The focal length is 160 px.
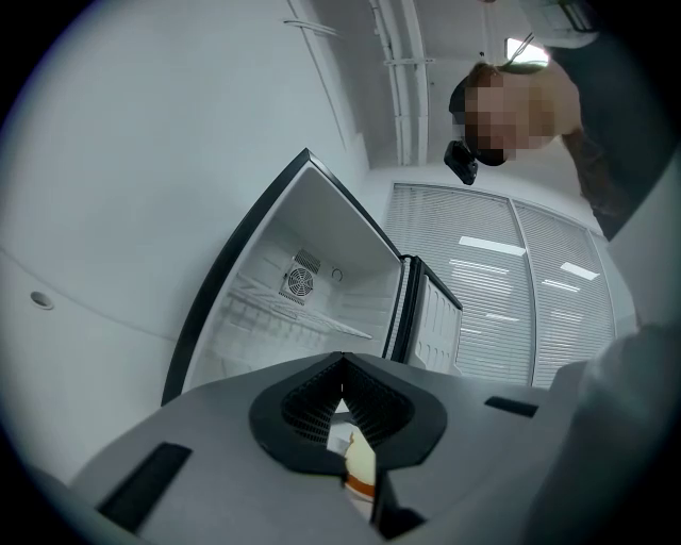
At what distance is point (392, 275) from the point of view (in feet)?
1.54

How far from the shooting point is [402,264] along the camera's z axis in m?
0.47

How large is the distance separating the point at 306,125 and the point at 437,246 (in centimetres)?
112.1

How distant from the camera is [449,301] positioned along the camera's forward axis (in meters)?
0.56

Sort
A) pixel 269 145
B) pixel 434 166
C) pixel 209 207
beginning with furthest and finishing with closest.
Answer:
pixel 434 166, pixel 269 145, pixel 209 207

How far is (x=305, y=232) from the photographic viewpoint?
0.45 metres

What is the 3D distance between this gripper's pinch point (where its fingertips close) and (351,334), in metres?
0.37

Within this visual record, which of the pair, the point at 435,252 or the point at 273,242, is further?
the point at 435,252

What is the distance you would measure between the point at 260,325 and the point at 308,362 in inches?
13.83

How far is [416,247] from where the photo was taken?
1089 millimetres

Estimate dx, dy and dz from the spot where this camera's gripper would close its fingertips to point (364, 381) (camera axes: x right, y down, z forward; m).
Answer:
(0.006, 0.008, -0.029)

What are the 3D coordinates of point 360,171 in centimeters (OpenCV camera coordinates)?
(18.3, -93.7, 132.8)

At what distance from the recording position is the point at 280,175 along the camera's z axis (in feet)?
0.75

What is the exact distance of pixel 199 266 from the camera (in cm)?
36.6

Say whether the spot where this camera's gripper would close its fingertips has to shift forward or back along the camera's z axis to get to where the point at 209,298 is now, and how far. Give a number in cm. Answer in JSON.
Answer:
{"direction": "forward", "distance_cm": 4.6}

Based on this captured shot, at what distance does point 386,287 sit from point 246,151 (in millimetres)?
656

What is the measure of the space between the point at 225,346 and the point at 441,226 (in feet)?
4.64

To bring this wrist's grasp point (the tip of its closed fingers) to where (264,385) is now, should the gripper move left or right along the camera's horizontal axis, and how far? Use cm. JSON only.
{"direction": "left", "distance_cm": 4.4}

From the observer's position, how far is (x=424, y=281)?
0.43 m

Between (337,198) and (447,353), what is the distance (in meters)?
0.64

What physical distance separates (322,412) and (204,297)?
0.567ft

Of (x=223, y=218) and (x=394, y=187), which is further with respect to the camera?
(x=394, y=187)

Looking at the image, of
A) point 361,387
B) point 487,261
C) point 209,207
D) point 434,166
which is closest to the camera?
point 361,387

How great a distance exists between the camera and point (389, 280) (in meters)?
0.47

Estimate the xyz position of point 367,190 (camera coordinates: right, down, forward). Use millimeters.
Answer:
(257, -786, 1397)

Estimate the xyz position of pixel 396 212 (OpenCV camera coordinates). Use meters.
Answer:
(0.468, -0.512, 1.253)

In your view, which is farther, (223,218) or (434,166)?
(434,166)
